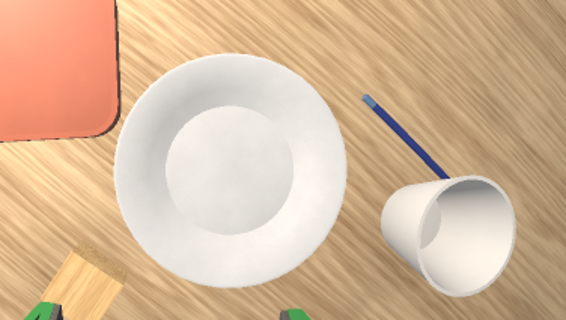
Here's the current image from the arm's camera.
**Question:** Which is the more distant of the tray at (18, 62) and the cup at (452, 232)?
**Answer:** The cup is deeper.

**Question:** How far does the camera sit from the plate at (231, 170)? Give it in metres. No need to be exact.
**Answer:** I'd say 0.42 metres.

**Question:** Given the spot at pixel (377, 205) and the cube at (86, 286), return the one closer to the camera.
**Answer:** Closer: the cube at (86, 286)

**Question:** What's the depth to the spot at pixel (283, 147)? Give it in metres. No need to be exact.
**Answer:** 0.43 metres from the camera.

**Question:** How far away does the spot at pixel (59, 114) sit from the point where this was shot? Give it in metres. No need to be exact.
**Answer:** I'd estimate 0.39 metres.

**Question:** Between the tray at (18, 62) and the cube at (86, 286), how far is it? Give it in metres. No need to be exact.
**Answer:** The distance is about 0.19 metres.

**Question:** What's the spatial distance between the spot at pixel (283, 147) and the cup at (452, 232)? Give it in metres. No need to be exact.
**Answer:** The distance is about 0.17 metres.

